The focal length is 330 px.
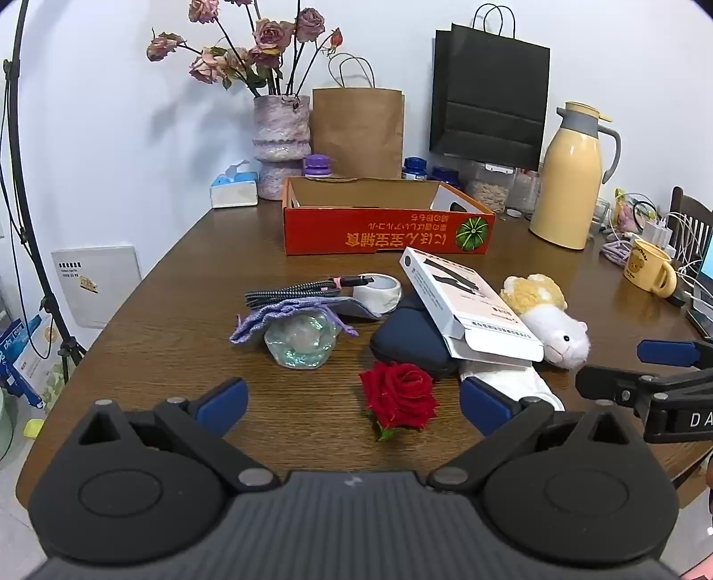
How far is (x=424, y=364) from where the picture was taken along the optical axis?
23.9 cm

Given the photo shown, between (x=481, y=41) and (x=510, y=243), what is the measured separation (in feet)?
1.54

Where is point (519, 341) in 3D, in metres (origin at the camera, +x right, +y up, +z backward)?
(0.135, -0.035, -0.248)

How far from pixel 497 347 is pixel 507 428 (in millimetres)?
174

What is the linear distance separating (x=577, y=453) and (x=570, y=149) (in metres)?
0.68

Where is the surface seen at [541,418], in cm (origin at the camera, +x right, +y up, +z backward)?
(5.2, -3.4, -7.8)

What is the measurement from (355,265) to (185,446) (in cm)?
39.3

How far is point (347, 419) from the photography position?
237 millimetres

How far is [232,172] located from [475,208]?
1.629 feet

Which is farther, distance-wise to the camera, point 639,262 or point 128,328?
point 639,262

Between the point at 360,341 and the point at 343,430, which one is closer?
the point at 343,430

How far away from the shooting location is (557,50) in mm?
596

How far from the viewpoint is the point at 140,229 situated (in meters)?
0.83

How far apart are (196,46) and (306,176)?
476mm

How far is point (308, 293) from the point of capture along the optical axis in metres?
0.27

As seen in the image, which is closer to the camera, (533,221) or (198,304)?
(198,304)

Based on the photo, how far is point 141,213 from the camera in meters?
0.80

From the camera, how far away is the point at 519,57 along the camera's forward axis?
0.54m

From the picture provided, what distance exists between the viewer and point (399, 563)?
3.7 centimetres

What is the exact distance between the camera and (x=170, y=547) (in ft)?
0.12

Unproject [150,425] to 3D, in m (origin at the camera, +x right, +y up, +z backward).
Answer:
(-0.060, -0.037, -0.079)

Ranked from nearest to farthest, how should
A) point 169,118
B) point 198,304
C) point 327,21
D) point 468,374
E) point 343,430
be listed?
point 343,430 < point 468,374 < point 198,304 < point 327,21 < point 169,118

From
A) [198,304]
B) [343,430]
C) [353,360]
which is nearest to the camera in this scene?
[343,430]
